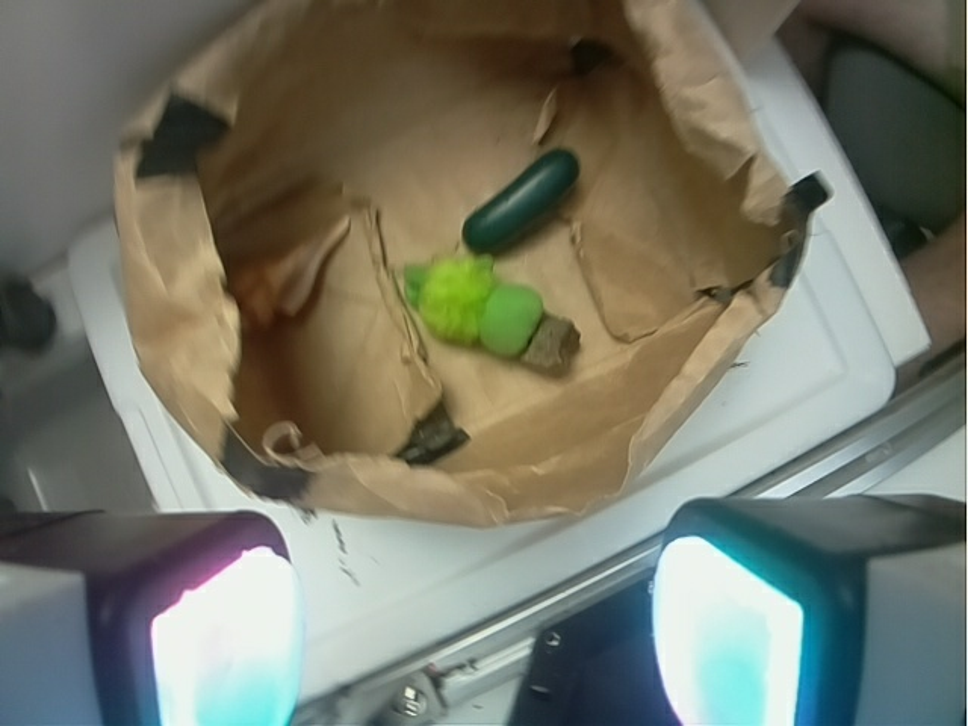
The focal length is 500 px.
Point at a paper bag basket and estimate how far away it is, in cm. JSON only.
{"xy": [456, 484], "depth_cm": 14.6}
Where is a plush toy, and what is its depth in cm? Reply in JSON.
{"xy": [484, 316], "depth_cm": 24.3}
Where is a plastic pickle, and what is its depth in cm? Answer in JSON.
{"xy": [522, 201], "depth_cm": 25.3}
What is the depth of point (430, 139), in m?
0.279
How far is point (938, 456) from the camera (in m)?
0.259
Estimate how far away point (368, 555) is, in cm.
26.6
